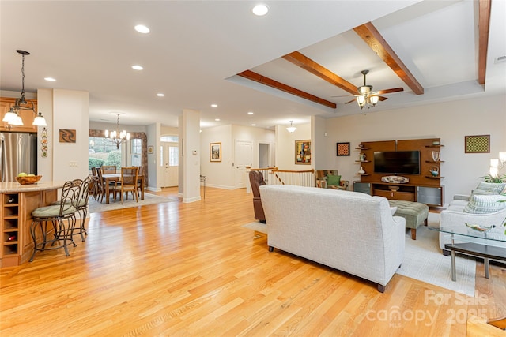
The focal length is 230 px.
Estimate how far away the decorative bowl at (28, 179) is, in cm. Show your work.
Opposite edges: (16, 178), (41, 177)
Real size ≈ 32.9 cm
Apparent size = sqrt((41 - 16)^2 + (178 - 177)^2) = 25 px
Distance from the camera = focal length * real size / apparent size = 230 * 32.9 / 25 = 302.7 cm
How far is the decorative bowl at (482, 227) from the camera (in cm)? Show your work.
Opposite edges: (465, 224), (495, 226)
Real size ≈ 31.9 cm
Apparent size = sqrt((495 - 465)^2 + (226 - 224)^2) = 30 px
Distance from the camera = focal length * real size / apparent size = 230 * 31.9 / 30 = 244.6 cm
